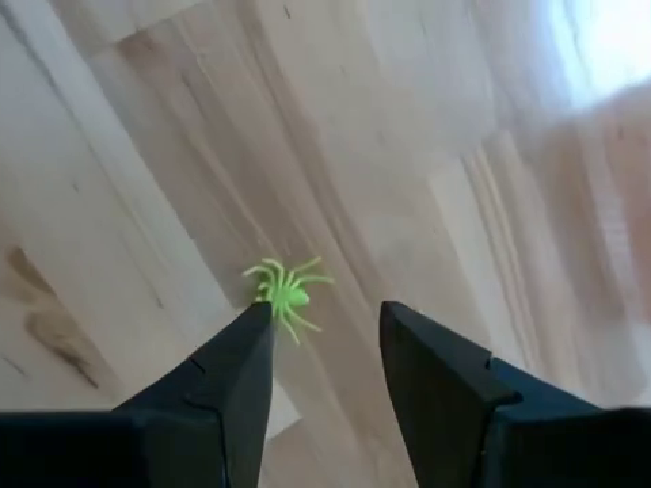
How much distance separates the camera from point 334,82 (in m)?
0.154

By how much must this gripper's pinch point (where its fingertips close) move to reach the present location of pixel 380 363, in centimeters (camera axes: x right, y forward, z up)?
(2.0, 7.1, -3.0)

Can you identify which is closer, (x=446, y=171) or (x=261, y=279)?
(x=261, y=279)

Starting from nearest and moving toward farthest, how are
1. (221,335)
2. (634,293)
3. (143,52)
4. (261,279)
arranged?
(221,335)
(143,52)
(261,279)
(634,293)

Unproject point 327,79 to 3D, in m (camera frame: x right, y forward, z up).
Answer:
(0.000, 0.152, 0.057)

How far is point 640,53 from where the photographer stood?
0.209 meters

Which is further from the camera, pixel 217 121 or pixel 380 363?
pixel 380 363

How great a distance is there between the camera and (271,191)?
15.1 cm

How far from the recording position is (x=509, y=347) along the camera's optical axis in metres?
0.207

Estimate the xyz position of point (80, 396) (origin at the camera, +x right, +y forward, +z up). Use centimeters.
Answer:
(-8.0, 13.6, -5.0)

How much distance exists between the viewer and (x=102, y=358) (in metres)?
0.137

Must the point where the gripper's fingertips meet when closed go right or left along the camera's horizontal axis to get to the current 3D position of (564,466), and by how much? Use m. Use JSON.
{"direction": "right", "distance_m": 0.023}

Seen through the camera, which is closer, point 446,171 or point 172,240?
point 172,240

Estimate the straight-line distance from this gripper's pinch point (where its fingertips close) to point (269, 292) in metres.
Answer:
0.051

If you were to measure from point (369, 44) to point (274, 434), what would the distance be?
0.148m

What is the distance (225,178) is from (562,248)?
15.7cm

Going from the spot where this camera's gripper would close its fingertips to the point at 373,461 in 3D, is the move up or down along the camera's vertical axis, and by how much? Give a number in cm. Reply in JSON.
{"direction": "down", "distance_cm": 7.3}

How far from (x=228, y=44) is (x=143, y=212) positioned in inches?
2.36

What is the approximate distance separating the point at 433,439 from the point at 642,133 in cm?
20.8

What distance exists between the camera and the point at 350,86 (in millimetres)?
156

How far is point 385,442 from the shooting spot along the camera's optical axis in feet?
0.617

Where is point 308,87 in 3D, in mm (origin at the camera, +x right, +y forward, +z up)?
(-6, 150, 53)

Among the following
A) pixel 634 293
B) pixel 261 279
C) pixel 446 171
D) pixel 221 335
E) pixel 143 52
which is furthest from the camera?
pixel 634 293

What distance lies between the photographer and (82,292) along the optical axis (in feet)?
0.432

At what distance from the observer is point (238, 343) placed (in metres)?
0.079

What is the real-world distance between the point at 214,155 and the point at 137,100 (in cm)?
2.8

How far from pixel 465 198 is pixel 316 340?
0.083m
